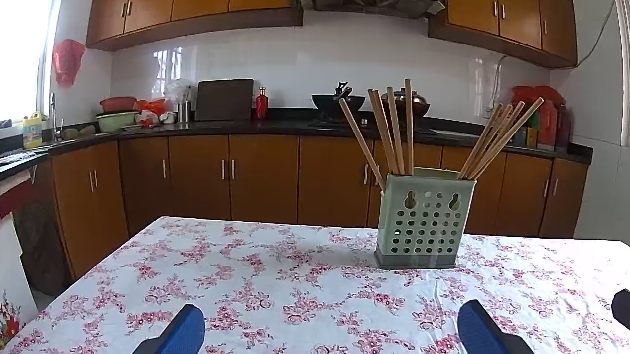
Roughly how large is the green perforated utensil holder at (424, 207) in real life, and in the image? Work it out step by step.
Real size: about 15.1 cm
Edge pixels: (418, 267), (430, 168)
Size in the image = sqrt((430 - 418)^2 + (267 - 168)^2) = 100 px
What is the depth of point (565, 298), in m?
0.350
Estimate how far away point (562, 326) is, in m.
0.291
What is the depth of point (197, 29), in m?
1.659
